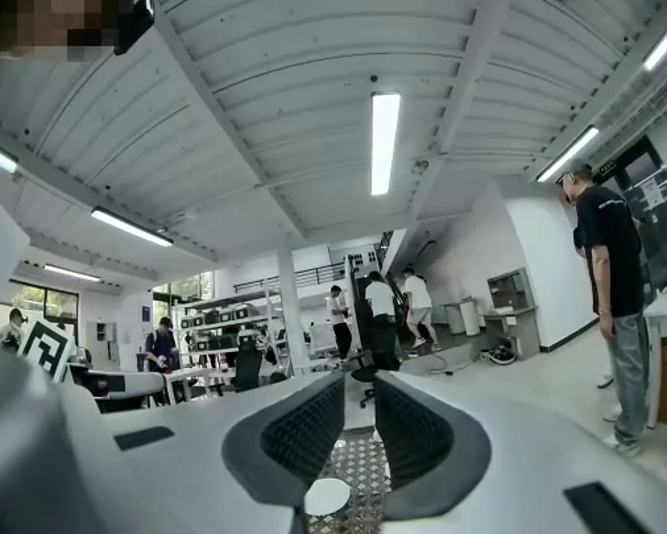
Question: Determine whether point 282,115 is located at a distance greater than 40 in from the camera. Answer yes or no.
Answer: yes

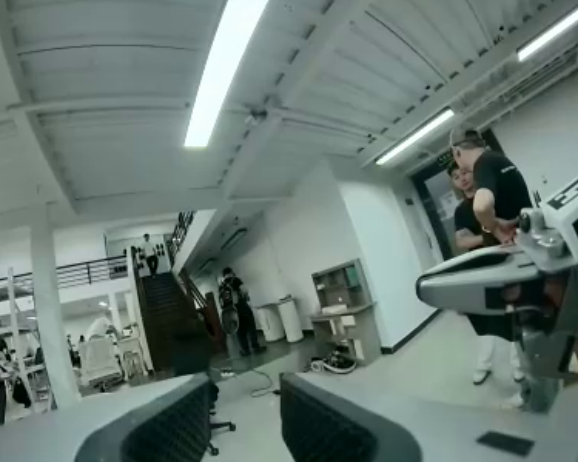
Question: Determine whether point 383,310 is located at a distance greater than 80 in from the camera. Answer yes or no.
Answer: yes

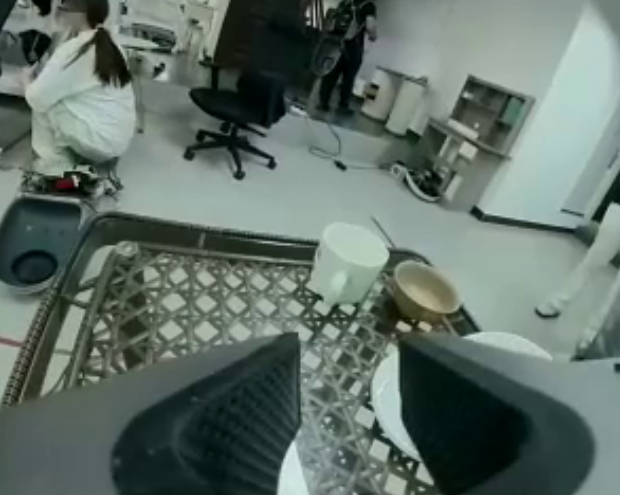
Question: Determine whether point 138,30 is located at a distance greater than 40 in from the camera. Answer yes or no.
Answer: yes

